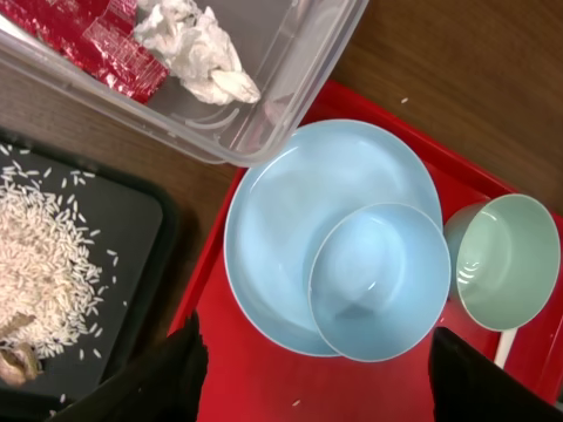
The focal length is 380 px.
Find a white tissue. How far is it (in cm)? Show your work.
Location: (201, 42)
Endpoints: (172, 75), (221, 28)
Apparent span = sqrt((221 - 172)^2 + (75 - 28)^2) = 68 px
Real span ≈ 4.1 cm
Distance from the camera = focal length * real span / apparent span = 380 * 4.1 / 68 = 22.9 cm
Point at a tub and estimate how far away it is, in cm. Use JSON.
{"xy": [292, 87], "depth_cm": 21.2}
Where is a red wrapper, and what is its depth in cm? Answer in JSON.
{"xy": [70, 28], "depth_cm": 21.6}
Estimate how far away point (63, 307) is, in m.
0.246
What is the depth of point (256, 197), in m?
0.282
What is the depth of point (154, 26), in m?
0.219
